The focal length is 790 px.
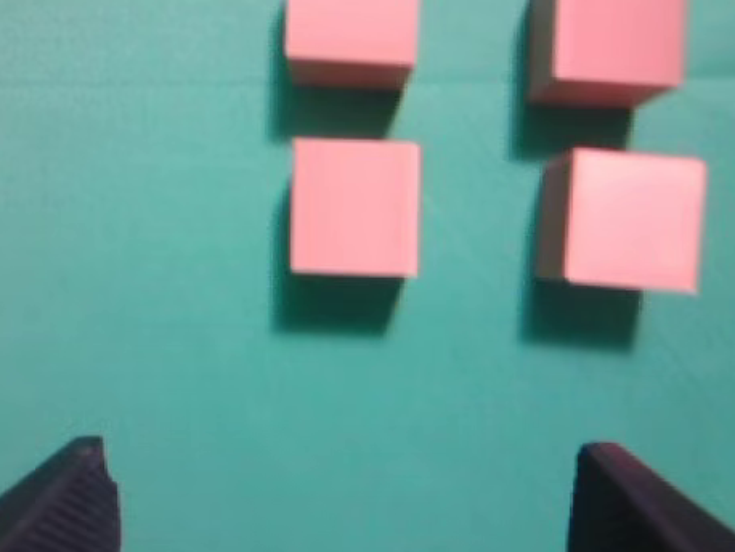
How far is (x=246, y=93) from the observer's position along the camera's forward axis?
0.687 ft

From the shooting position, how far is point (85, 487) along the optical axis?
0.103 meters

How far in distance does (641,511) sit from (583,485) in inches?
0.70

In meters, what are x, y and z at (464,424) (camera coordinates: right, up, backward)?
(0.026, -0.040, -0.213)

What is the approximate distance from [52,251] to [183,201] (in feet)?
0.123

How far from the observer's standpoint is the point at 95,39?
0.208 meters

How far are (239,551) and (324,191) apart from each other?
10.1 centimetres

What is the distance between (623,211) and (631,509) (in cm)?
9.9

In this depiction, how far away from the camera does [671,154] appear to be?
0.214 meters

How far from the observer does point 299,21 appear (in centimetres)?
17.9

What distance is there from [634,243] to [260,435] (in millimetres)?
107

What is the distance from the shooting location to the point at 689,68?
214 mm

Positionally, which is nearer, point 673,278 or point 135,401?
point 673,278

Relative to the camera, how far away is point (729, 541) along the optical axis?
3.54 inches

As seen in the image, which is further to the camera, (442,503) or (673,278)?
(442,503)

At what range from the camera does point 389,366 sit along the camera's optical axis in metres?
0.212

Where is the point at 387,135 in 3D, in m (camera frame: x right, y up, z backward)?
(0.005, 0.038, -0.210)

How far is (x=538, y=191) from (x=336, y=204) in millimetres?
62

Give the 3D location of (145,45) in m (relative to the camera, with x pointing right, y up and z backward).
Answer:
(-0.059, 0.062, -0.209)

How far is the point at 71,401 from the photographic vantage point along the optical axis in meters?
0.210

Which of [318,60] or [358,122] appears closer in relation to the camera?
[318,60]
